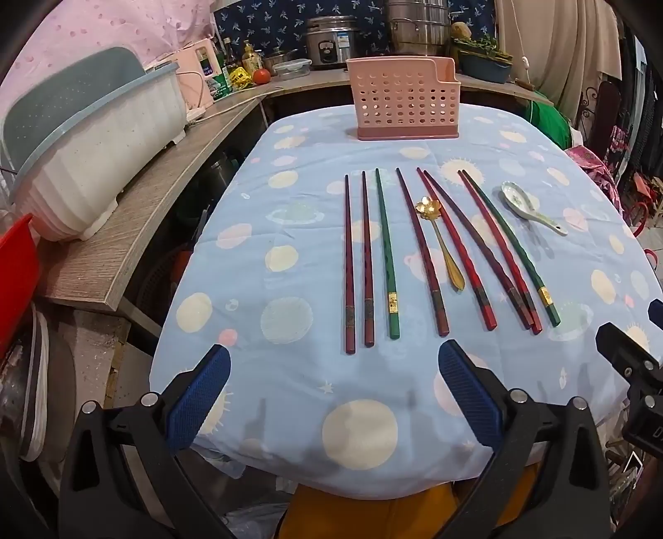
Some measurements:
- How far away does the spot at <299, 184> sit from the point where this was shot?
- 33.8 cm.
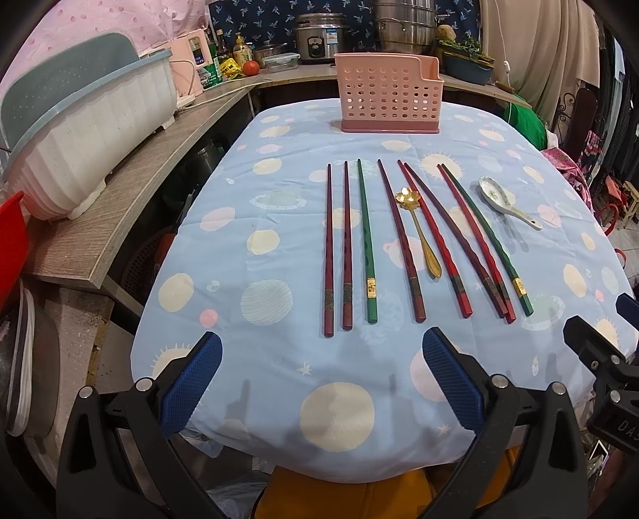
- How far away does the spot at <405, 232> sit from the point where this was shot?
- 24.0 cm.
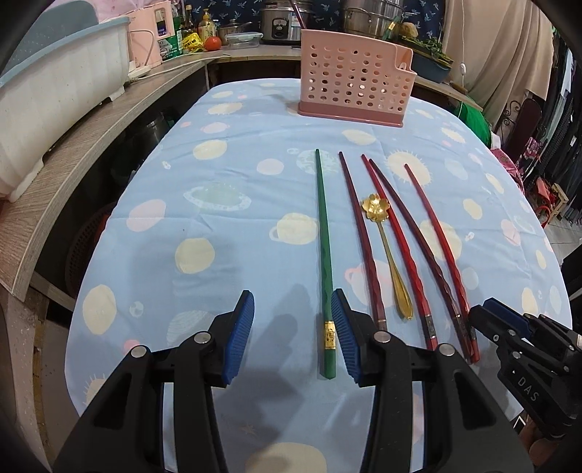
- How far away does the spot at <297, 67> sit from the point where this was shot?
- 62.0 cm.
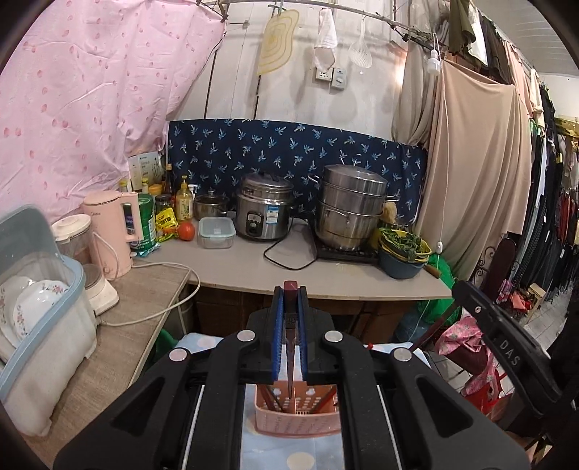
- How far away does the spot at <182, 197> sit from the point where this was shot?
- 95.0 cm.
